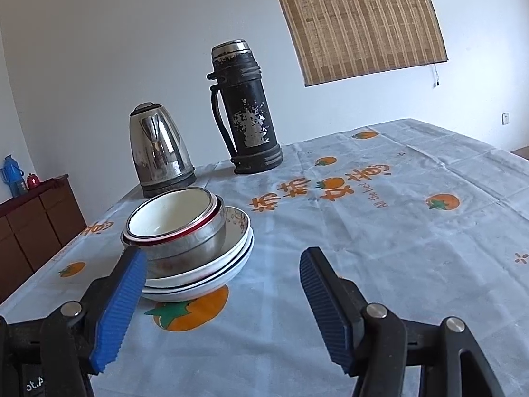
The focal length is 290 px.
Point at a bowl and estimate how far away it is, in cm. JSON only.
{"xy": [180, 211], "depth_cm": 37.7}
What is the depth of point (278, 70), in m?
1.874
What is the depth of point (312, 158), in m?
0.708
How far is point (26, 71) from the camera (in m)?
2.229
